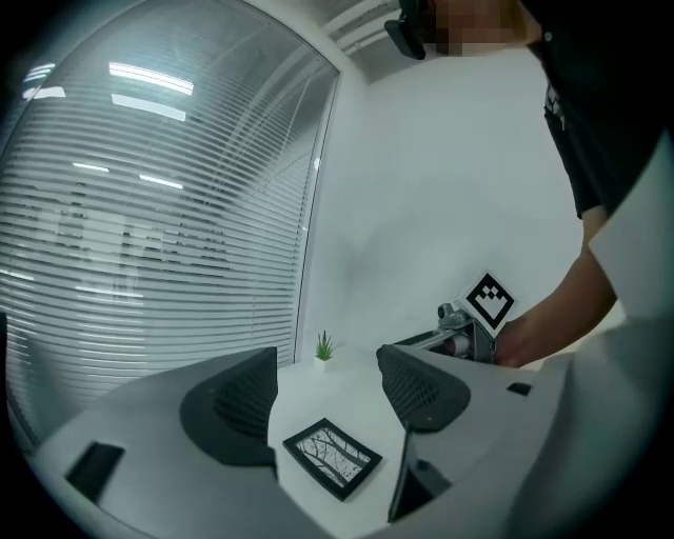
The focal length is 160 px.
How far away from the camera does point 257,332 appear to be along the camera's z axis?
46.5 cm

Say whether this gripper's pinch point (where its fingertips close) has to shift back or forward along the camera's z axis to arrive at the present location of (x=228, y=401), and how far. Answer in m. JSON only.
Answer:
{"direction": "back", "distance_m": 0.067}

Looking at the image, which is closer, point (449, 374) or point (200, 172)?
point (449, 374)

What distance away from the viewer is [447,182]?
1.757 feet

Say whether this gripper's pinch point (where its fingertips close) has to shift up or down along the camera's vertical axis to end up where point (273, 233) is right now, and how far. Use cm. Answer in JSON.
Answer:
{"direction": "up", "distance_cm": 17.4}

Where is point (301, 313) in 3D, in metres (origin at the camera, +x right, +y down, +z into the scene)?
(-0.127, 0.162, 0.565)

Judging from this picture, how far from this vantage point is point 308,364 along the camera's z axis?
1.754ft

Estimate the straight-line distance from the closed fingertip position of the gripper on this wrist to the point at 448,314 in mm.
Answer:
175

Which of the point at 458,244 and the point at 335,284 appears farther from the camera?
the point at 335,284

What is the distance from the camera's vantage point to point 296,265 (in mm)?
578

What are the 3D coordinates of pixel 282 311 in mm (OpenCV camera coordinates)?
(-190, 149, 540)

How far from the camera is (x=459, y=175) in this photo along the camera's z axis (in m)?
0.50

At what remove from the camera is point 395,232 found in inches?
26.12

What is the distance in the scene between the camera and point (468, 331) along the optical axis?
0.484 ft

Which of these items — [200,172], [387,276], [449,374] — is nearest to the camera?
[449,374]

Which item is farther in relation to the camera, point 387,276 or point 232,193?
point 387,276

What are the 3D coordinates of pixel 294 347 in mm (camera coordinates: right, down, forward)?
(-157, 297, 552)

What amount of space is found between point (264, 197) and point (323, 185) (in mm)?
261

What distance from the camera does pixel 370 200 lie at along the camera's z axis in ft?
2.48

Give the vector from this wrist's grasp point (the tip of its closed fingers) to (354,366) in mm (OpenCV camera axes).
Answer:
(62, 324, 444)

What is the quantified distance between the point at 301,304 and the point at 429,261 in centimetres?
51.4

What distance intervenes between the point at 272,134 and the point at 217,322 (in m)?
0.65

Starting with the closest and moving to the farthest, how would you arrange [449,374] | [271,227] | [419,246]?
[449,374], [271,227], [419,246]

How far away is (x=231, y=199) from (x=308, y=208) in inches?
10.96

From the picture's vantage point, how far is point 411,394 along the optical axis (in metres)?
0.06

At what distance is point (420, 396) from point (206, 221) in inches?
20.07

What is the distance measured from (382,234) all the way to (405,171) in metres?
0.33
